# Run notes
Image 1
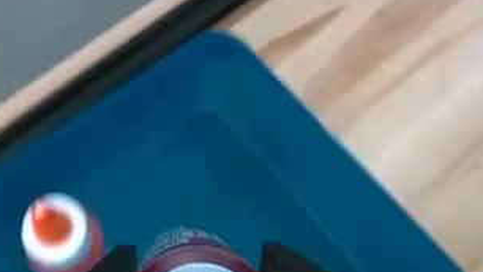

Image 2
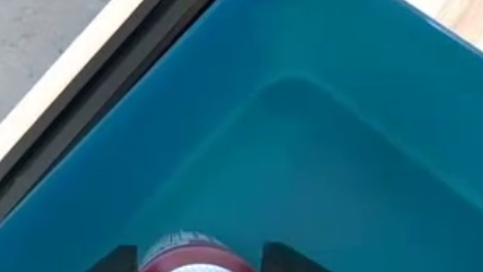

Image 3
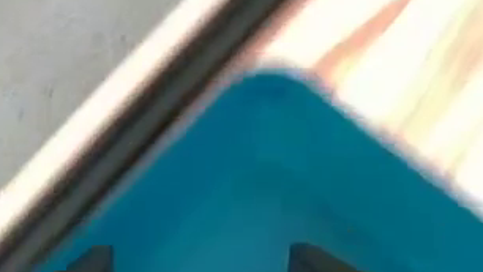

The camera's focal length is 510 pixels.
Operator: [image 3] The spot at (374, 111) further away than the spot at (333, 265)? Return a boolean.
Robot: True
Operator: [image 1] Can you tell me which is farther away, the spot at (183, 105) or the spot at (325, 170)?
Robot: The spot at (183, 105).
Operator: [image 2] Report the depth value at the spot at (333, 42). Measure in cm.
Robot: Roughly 18.8 cm.
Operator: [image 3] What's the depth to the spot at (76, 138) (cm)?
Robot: Its depth is about 24.4 cm.
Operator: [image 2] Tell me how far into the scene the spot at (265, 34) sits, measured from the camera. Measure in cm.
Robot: 19.2 cm from the camera.
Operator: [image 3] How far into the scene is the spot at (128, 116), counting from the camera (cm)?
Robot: The depth is 24.4 cm.
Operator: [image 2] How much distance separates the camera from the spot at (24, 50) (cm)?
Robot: It's roughly 119.9 cm from the lens.
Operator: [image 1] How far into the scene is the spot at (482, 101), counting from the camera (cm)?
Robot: 37.0 cm.
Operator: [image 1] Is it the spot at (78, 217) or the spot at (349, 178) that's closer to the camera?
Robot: The spot at (78, 217), I think.
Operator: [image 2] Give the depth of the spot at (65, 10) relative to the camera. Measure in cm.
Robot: Roughly 121.9 cm from the viewpoint.
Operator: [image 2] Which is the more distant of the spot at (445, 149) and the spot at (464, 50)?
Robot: I'd go with the spot at (445, 149).
